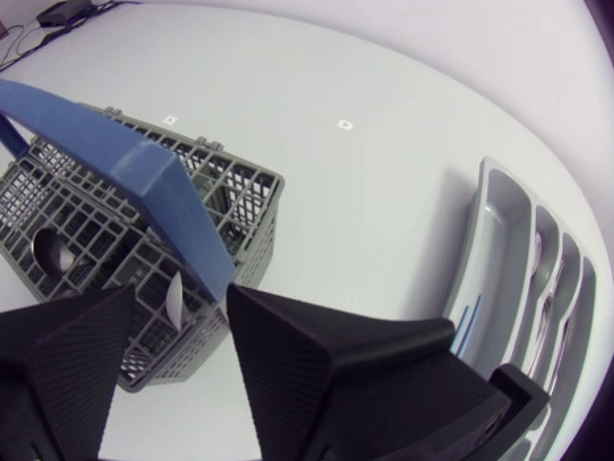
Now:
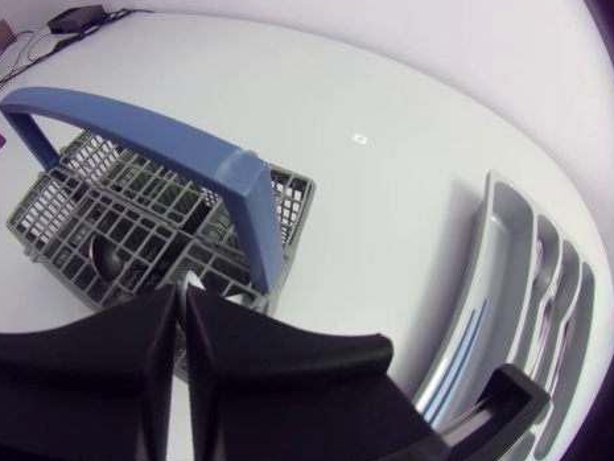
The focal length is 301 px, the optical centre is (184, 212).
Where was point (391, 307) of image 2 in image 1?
[376, 303]
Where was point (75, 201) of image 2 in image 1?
[39, 192]
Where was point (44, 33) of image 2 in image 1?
[33, 27]
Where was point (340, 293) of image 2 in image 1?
[319, 288]
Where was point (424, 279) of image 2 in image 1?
[412, 274]
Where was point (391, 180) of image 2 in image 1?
[378, 168]
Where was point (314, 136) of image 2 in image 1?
[296, 124]
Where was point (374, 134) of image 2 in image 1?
[360, 121]
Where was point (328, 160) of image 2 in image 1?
[310, 148]
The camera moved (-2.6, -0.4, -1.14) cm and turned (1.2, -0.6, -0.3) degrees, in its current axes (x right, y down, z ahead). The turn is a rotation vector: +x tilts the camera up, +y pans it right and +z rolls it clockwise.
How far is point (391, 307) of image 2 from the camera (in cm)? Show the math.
Match in image 1: (376, 303)
Lens distortion: too large to triangulate
Depth by eye ≈ 23.0 cm
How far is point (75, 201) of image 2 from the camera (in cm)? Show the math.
Match in image 1: (39, 192)
Lens distortion: too large to triangulate
Depth by eye ≈ 23.8 cm
